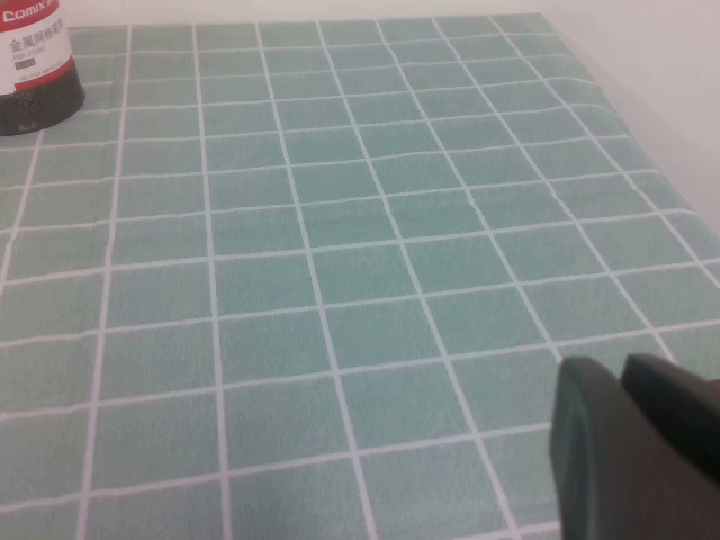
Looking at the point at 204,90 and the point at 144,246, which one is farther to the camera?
the point at 204,90

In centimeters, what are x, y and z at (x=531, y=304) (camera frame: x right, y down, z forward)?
(9.9, 1.5, 37.0)

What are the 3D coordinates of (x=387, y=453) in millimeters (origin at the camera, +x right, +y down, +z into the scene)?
(16, 75, 286)

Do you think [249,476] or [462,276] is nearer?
[249,476]

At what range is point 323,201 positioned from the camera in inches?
17.11

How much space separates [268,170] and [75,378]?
8.18 inches

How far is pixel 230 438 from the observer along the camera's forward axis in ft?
0.94

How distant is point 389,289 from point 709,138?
1.207 ft

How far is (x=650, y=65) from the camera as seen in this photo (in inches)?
23.67

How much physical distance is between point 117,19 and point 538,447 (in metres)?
0.54

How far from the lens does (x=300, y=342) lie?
1.092 ft

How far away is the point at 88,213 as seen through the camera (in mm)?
403

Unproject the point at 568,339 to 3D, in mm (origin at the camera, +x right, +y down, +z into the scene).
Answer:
(113, 32, 351)

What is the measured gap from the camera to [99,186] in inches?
16.81

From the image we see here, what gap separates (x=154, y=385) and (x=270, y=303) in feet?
0.25

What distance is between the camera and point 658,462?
0.08 metres

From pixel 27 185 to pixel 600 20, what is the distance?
51.1 cm

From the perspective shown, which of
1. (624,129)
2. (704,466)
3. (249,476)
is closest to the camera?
(704,466)

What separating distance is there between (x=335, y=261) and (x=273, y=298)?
0.05m

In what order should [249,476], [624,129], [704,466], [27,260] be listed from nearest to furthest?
[704,466], [249,476], [27,260], [624,129]

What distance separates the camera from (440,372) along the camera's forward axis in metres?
0.32

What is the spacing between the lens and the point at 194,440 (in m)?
0.28

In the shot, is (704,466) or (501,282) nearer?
(704,466)
